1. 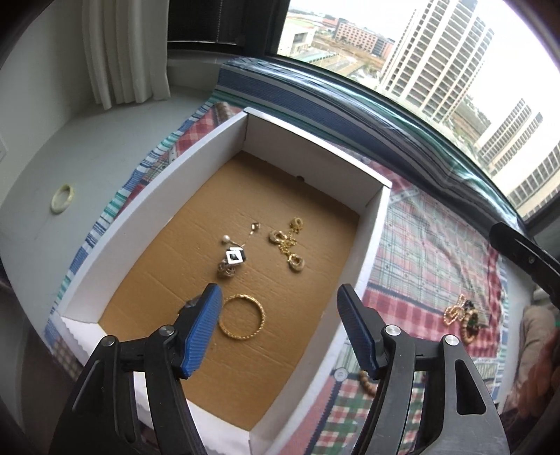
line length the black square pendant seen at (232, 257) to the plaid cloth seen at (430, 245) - 455 mm.
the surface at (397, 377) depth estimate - 51 mm.
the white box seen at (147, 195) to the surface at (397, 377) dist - 302 mm.
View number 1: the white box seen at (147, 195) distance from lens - 245 mm.
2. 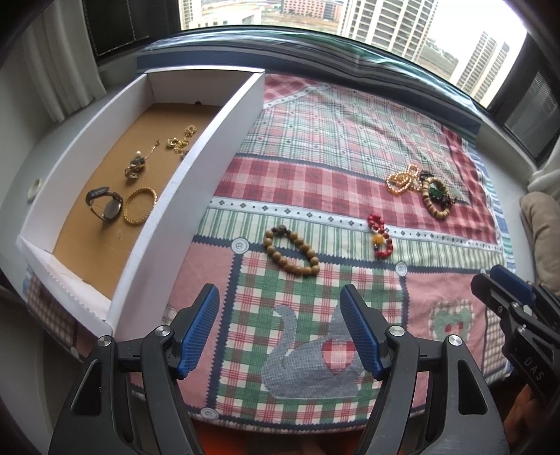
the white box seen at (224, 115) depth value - 261 mm.
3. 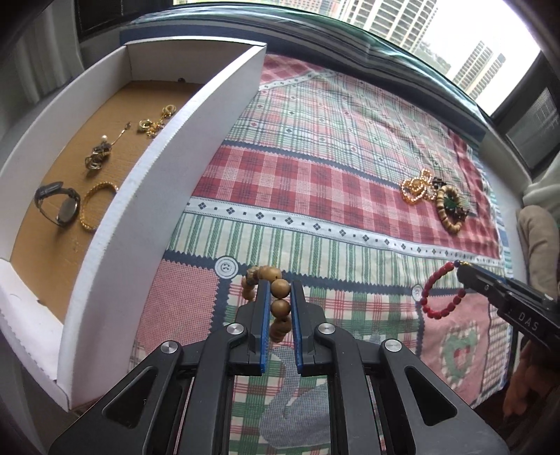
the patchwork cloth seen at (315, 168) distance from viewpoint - 277 mm.
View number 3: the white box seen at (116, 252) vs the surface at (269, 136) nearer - The white box seen at (116, 252).
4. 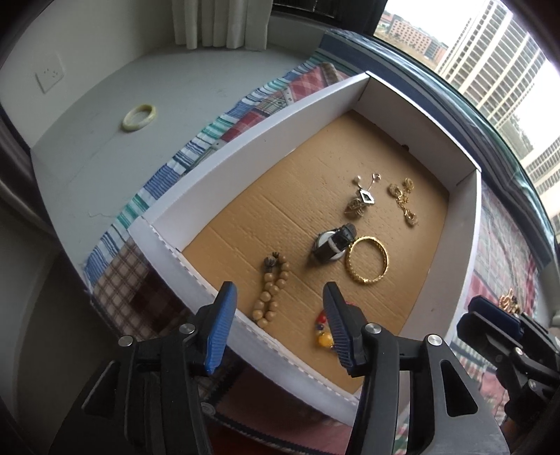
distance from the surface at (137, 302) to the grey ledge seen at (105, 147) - 312 mm.
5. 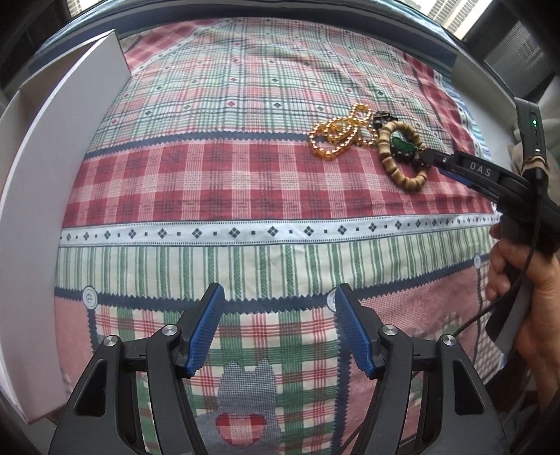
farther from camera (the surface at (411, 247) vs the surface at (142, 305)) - The surface at (411, 247).
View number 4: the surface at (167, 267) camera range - 145 mm.
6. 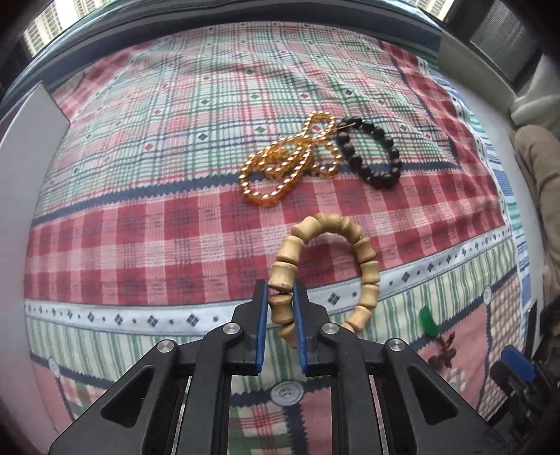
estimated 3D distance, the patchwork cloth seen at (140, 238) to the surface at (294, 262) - 118 mm.
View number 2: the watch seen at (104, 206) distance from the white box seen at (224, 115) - 263 mm.
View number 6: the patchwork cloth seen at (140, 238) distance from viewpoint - 142 mm.
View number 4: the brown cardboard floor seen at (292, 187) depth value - 297 mm.
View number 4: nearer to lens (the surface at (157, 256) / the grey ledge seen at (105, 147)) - The surface at (157, 256).
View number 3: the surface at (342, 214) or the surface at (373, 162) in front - The surface at (342, 214).
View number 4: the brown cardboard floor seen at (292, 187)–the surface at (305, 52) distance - 526 mm.
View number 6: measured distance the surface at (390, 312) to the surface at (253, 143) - 178 mm.
